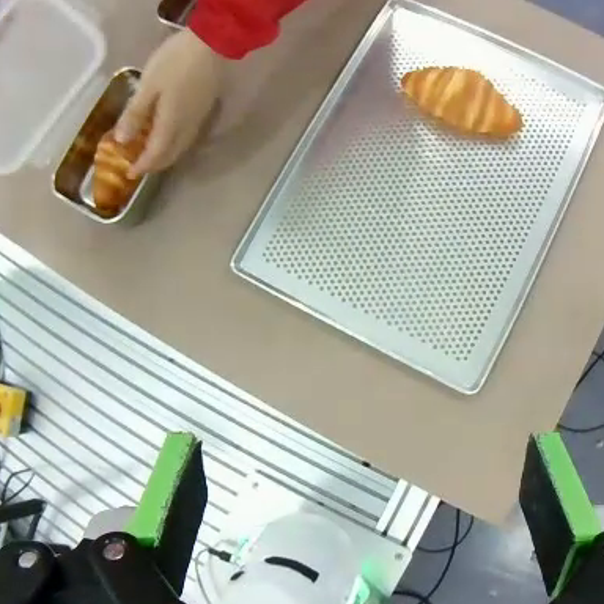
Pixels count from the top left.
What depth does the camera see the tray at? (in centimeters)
62.8 centimetres
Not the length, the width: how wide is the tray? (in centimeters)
31.1 centimetres
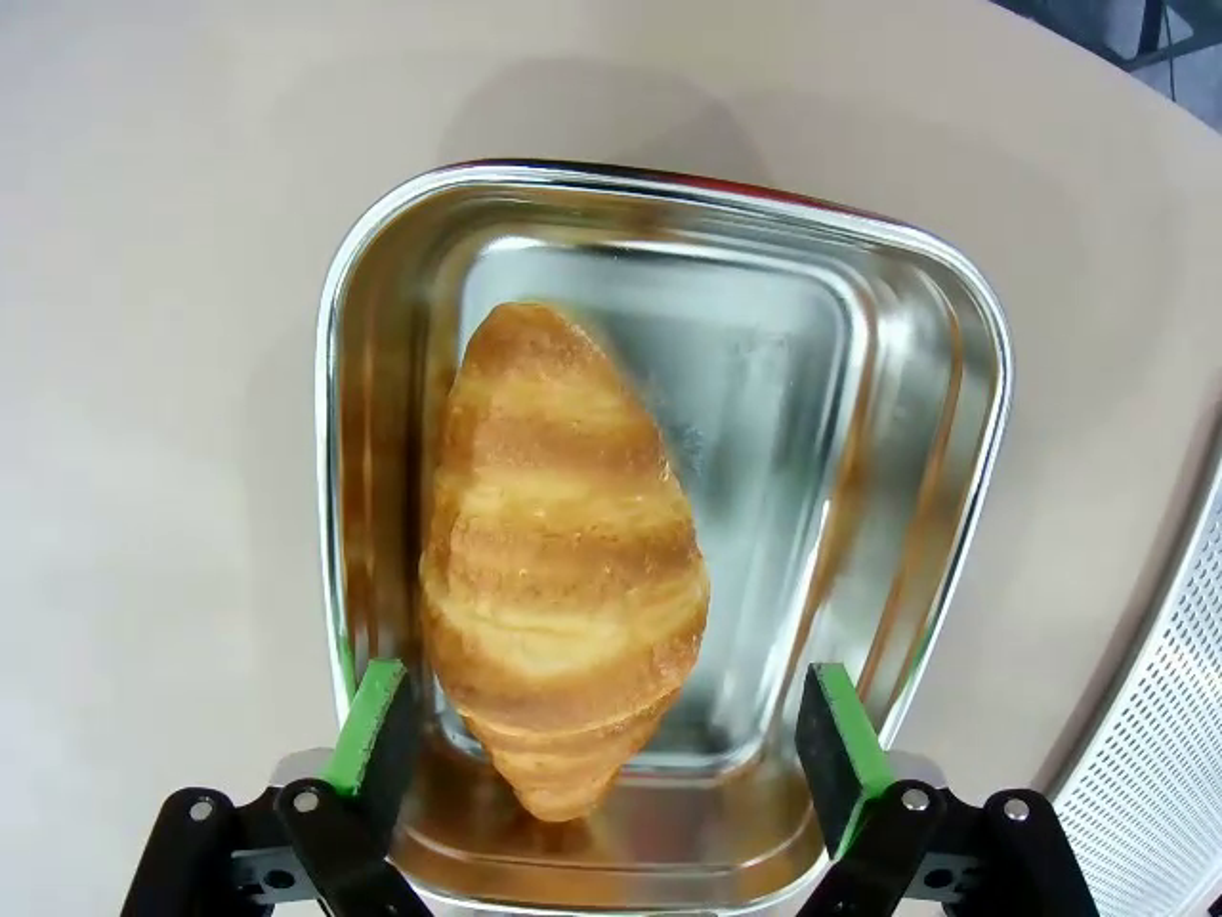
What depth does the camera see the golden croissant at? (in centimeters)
13.9 centimetres
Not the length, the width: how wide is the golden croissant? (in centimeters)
6.3 centimetres
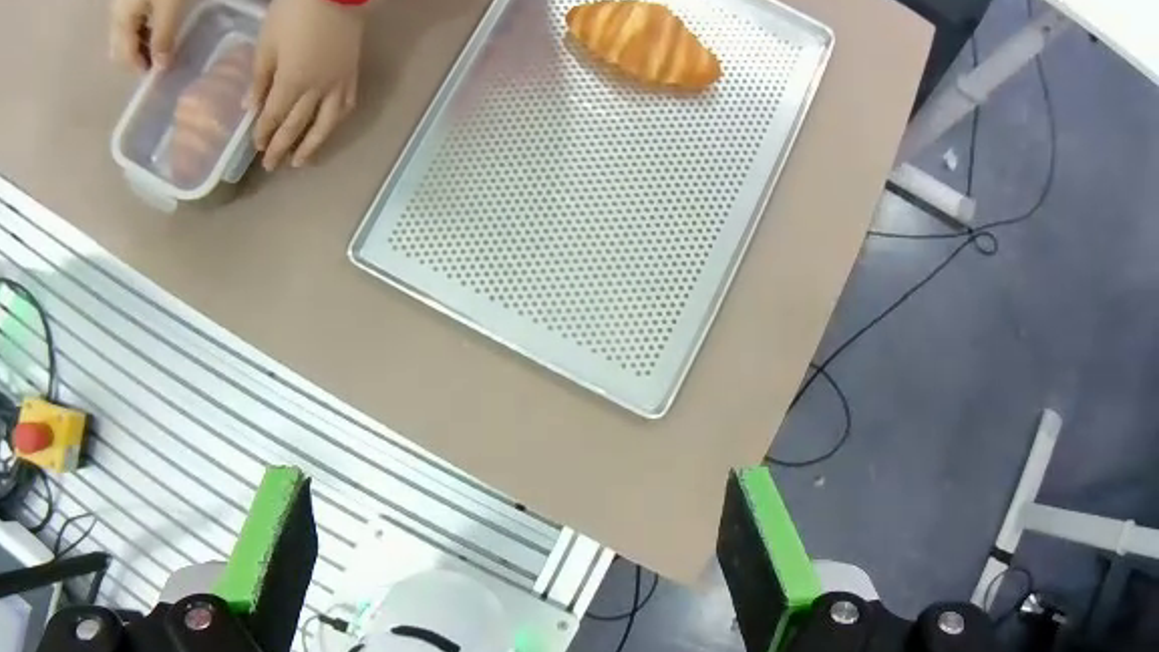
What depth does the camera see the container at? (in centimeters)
63.8 centimetres
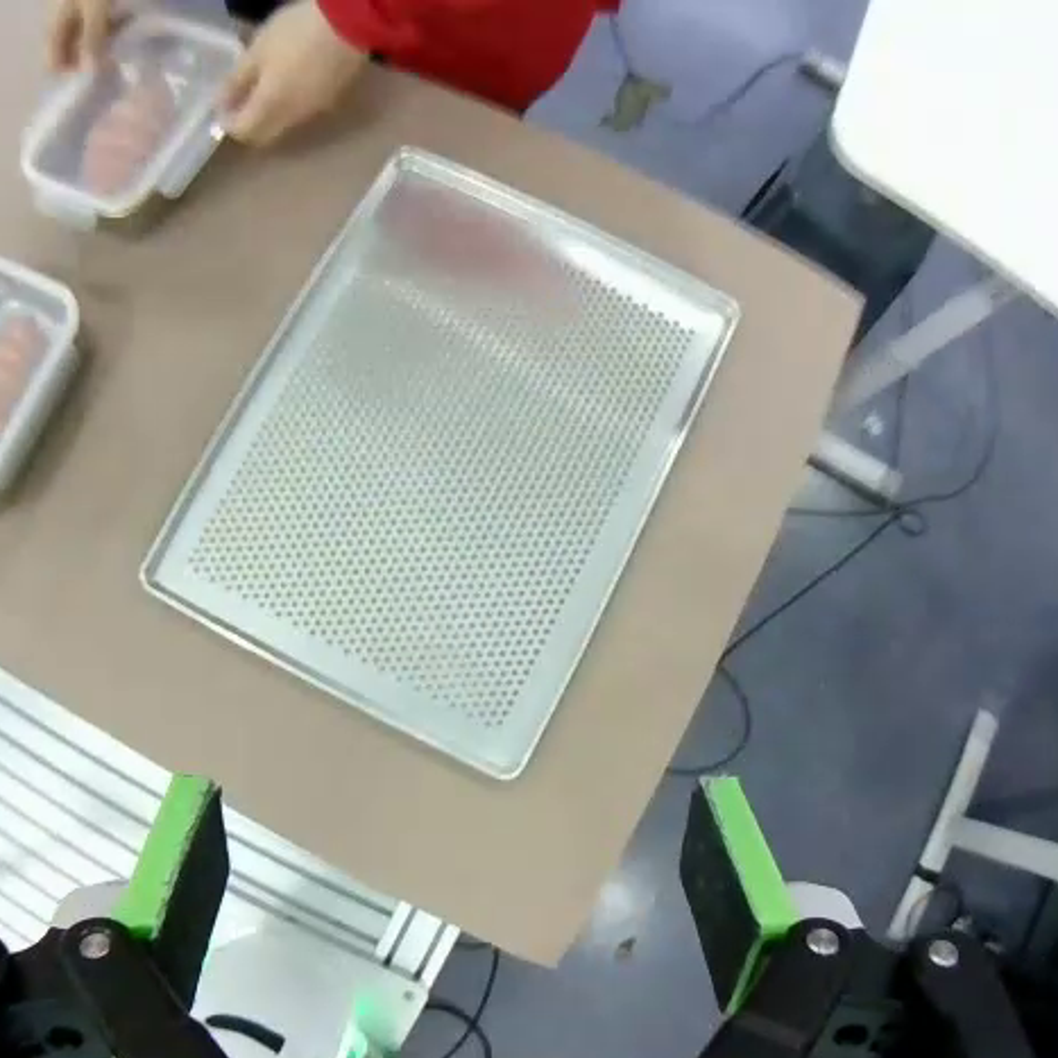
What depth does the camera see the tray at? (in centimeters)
59.7 centimetres
